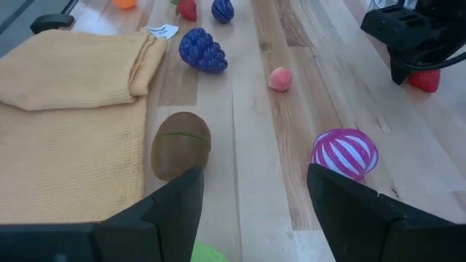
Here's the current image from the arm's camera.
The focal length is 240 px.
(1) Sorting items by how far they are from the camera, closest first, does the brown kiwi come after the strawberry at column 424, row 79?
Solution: no
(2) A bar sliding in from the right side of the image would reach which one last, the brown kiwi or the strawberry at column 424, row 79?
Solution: the brown kiwi
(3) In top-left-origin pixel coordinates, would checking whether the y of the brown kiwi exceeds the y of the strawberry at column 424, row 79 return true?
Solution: yes
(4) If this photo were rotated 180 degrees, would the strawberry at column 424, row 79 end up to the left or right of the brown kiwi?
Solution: left
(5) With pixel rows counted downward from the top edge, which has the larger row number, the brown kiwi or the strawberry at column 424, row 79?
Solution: the brown kiwi
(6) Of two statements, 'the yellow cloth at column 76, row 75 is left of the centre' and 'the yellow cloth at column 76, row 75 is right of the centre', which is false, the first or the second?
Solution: the second
